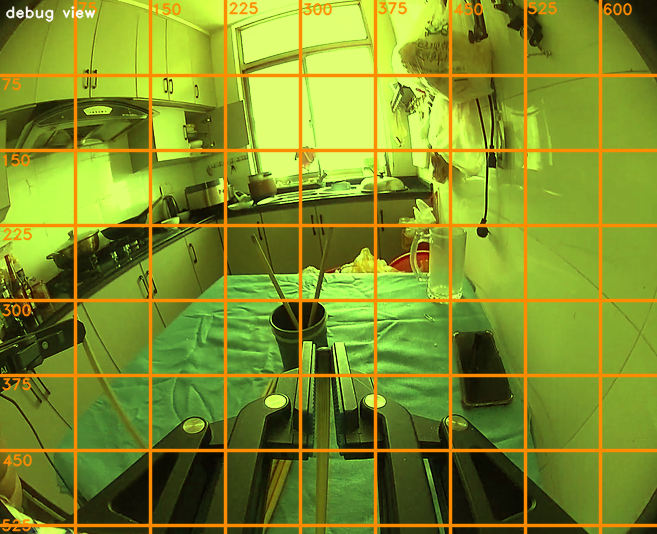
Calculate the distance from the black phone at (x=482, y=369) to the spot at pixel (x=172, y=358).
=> Approximately 56.2 cm
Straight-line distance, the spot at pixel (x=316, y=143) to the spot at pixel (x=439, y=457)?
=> Approximately 226.2 cm
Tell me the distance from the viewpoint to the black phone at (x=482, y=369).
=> Approximately 33.3 cm
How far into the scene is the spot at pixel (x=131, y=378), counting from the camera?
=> Approximately 37.3 cm
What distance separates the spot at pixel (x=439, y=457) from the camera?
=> Approximately 5.9 cm
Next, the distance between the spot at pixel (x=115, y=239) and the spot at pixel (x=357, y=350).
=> Approximately 151.7 cm
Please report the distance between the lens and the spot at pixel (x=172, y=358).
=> Approximately 43.7 cm
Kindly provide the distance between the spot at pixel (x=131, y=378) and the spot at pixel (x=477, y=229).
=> Approximately 93.3 cm
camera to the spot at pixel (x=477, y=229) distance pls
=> Approximately 67.5 cm
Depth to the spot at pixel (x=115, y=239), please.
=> Approximately 116.1 cm
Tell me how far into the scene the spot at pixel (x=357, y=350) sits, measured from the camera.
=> Approximately 43.2 cm
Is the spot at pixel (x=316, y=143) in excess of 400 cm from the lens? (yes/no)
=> No
